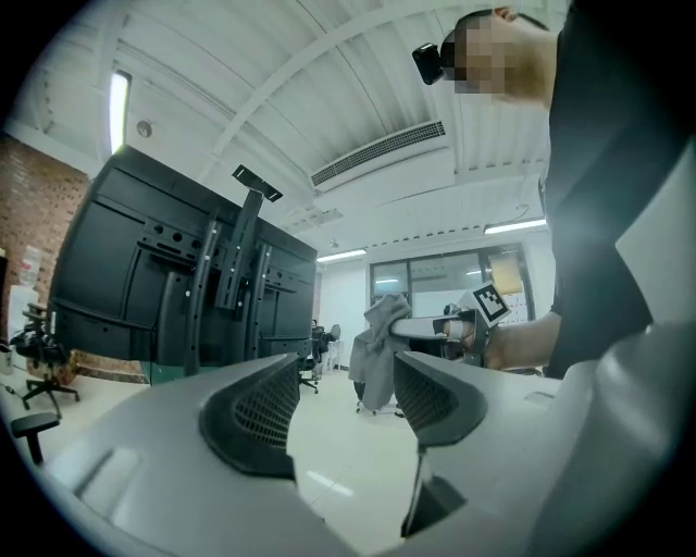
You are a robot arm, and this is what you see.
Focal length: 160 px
From the viewpoint of this photo, pixel (237, 150) is 1.41 m away.
A straight line from pixel (409, 176) to pixel (319, 413) would be 3.01 m long.
The picture puts pixel (276, 255) at a depth of 0.83 m.
Pixel (319, 413) appears at a camera distance of 1.74 m.
The range from the camera to pixel (380, 182) is 1.61 m.
Of pixel (496, 240) and pixel (409, 176), the one in front from the camera's view is pixel (409, 176).
From the viewpoint of this photo, pixel (324, 157) is 1.63 m away.
